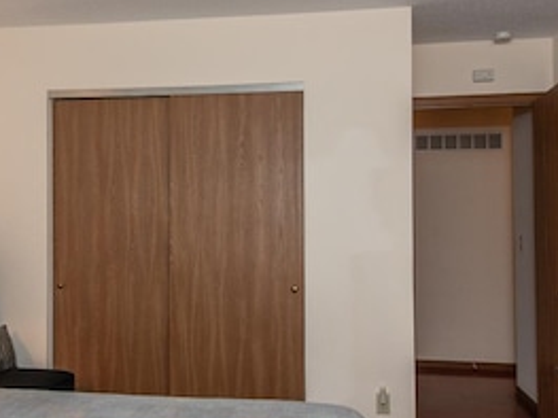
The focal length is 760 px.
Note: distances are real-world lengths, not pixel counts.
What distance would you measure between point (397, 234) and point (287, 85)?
1008 mm

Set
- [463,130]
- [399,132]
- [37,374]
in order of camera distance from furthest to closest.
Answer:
[463,130]
[399,132]
[37,374]

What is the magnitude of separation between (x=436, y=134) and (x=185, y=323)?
13.1 feet

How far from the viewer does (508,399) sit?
6231 mm

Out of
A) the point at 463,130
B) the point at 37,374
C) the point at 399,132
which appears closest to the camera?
the point at 37,374

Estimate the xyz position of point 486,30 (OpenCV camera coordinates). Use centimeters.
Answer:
(116, -101, 479)

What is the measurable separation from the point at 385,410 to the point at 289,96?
1795 millimetres

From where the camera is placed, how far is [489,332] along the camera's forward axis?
7.45 m

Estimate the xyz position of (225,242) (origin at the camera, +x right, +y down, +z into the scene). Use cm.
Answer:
(-31, 19, 433)

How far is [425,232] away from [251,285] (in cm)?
357

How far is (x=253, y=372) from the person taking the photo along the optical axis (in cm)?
428

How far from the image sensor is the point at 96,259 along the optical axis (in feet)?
14.4

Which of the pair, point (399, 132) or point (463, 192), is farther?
point (463, 192)

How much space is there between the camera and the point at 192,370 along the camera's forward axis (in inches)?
169

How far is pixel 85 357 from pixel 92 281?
46cm

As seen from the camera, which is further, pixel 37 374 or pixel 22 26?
pixel 22 26

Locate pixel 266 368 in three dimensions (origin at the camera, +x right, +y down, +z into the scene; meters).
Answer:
(-0.08, 0.89, 4.27)

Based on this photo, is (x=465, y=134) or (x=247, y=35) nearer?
(x=247, y=35)

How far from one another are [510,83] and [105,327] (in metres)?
2.86

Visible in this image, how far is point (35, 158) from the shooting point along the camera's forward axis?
436 centimetres

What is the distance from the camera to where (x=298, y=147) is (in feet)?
14.3

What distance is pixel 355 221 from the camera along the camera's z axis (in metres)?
4.29

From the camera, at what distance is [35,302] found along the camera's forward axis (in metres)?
4.31
